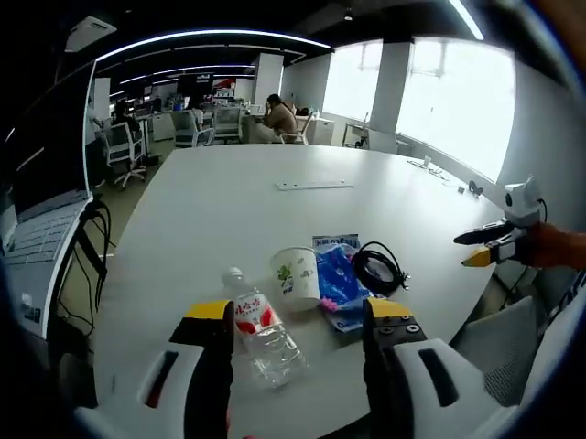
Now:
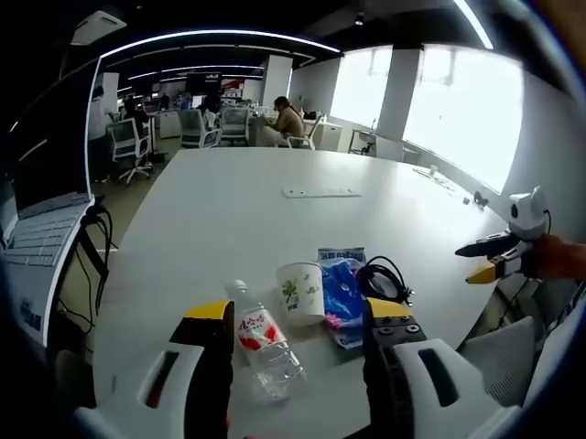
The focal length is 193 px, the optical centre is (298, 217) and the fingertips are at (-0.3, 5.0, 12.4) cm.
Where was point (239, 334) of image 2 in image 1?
[236, 320]
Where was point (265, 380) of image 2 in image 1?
[263, 365]
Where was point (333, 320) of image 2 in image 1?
[329, 304]
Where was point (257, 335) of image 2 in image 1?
[253, 318]
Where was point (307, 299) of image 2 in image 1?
[301, 283]
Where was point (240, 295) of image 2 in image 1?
[236, 282]
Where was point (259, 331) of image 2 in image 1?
[255, 314]
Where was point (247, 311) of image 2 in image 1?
[243, 296]
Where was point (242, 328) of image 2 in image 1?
[238, 313]
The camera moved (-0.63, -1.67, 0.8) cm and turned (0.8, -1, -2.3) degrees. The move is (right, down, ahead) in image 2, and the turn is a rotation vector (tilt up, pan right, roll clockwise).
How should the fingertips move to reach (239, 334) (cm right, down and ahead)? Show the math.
In image 1: (236, 320)
Lens distortion: too large to triangulate
Depth by eye: about 18.6 cm
Right of the camera: about -6.9 cm
Down from the camera: about 13.5 cm
From the fingertips = (right, down, depth) - fingertips = (-6.9, 13.5, 18.6) - (-0.3, 5.0, 12.4) = (-6.6, 8.5, 6.2) cm
Would the fingertips close on that exact spot? no
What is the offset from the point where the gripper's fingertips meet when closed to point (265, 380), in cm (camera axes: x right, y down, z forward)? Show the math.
In image 1: (263, 365)
Lens distortion: too large to triangulate
Depth by eye: about 15.9 cm
Right of the camera: about -3.8 cm
Down from the camera: about 18.4 cm
From the fingertips = (right, down, depth) - fingertips = (-3.8, 18.4, 15.9) - (-0.3, 5.0, 12.4) = (-3.5, 13.4, 3.5) cm
Would the fingertips close on that exact spot? no
